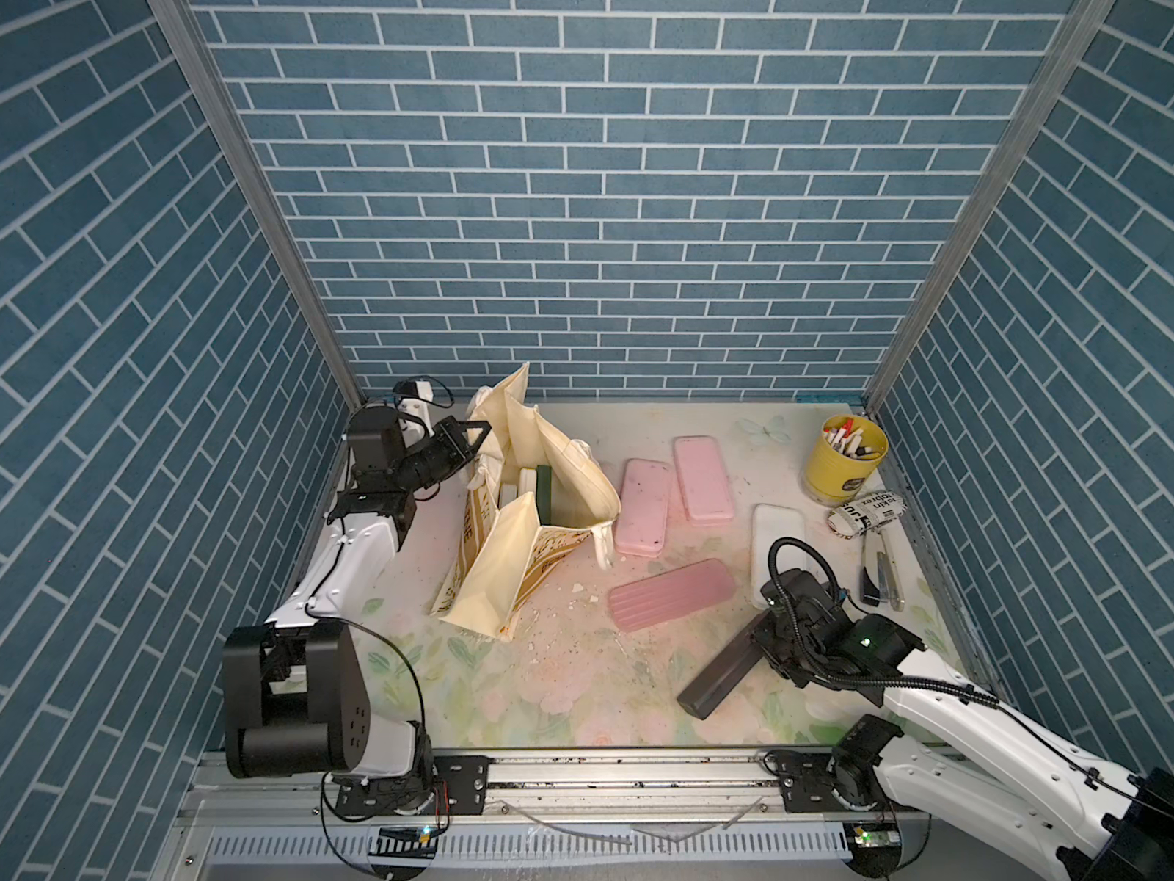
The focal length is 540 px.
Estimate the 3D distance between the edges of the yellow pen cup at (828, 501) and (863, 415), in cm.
17.1
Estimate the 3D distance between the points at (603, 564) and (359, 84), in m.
0.780
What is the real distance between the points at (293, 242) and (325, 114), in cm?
24.2
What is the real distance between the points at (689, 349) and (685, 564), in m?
0.463
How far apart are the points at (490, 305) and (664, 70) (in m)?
0.504
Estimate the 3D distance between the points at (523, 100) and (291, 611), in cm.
75.2
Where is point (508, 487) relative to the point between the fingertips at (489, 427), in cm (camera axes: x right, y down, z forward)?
0.8, 10.3, 13.2
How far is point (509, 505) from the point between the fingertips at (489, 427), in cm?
17.5
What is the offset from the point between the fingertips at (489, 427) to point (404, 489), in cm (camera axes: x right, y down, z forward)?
-7.4, 8.3, -16.4
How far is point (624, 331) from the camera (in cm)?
112.4
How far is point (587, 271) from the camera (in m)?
1.017
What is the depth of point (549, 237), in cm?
97.0
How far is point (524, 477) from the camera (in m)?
0.988
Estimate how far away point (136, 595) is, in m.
0.663
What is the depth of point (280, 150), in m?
0.851
